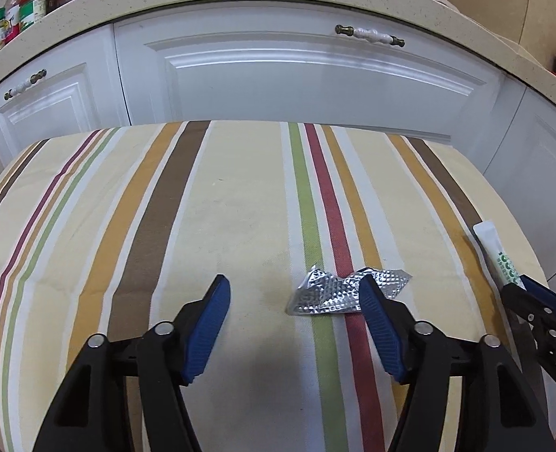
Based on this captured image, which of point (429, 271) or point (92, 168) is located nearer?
point (429, 271)

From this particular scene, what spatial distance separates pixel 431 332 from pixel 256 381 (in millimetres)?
88

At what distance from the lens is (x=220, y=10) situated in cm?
23.5

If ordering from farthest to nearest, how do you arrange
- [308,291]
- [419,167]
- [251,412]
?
[419,167], [308,291], [251,412]

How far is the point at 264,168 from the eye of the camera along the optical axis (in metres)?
0.22

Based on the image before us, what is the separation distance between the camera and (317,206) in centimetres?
19.3

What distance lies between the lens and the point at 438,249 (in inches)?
6.61

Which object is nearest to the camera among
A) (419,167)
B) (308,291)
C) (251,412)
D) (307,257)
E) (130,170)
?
(251,412)

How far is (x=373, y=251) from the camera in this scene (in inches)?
6.57

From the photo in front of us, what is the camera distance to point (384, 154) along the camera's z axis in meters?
0.25

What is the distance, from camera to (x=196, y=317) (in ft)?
0.28

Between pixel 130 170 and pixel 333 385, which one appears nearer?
pixel 333 385

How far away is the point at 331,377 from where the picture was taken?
0.369ft

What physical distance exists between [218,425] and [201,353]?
0.184 feet

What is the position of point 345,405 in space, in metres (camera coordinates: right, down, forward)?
(0.033, 0.093, 0.102)

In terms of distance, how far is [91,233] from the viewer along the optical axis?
0.536ft

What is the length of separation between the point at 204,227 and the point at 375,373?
146mm

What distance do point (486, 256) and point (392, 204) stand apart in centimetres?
10.3

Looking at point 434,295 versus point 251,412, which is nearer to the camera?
point 251,412

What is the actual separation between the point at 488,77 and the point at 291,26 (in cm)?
45.2

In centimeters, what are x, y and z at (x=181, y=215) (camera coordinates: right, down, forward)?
(-7.4, -0.7, 18.0)

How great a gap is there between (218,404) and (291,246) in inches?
4.32

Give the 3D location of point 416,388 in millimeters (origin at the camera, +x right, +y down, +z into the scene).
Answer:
(36, 45, 49)
